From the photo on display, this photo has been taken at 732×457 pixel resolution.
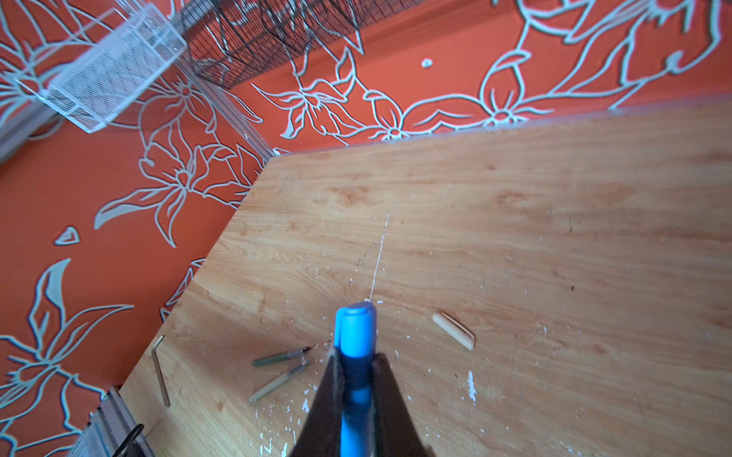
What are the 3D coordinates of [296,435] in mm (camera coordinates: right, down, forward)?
(-86, 283, 361)

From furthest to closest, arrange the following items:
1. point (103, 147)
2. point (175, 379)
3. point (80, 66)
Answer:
point (103, 147)
point (175, 379)
point (80, 66)

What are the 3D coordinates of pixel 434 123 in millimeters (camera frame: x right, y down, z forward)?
(174, -205, 577)

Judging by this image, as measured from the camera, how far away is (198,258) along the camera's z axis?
0.771m

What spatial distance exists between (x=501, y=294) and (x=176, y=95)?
35.06 inches

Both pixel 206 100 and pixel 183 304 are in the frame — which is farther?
pixel 206 100

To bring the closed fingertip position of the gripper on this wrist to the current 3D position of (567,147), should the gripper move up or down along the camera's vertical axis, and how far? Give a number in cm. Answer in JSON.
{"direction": "up", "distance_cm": 15.8}

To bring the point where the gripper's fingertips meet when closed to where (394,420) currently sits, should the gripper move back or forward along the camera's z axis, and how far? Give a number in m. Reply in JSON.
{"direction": "back", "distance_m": 0.030}

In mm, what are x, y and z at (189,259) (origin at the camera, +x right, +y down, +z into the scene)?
(-494, 105, 755)

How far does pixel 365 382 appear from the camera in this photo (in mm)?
87

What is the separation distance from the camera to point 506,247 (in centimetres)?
36.5

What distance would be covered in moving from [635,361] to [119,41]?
0.901m

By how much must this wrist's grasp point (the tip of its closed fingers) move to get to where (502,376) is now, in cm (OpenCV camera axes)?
(16.6, 11.5, 19.6)

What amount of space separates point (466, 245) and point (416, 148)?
10.14 inches

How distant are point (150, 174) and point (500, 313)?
2.735 feet

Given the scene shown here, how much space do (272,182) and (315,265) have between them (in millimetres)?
387

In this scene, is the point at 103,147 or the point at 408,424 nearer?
the point at 408,424

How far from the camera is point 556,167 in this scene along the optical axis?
39.3 cm

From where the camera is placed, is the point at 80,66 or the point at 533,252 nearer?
the point at 533,252

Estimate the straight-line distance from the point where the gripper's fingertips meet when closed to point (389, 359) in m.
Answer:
0.298

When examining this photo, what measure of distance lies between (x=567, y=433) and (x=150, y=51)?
89.7 centimetres

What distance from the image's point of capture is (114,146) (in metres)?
0.614

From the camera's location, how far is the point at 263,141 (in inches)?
35.24

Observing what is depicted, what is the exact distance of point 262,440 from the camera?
1.246ft

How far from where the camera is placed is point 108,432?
1.782 ft

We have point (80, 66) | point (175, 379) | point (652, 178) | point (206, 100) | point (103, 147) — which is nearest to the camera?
point (652, 178)

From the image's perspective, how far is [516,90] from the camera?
18.01 inches
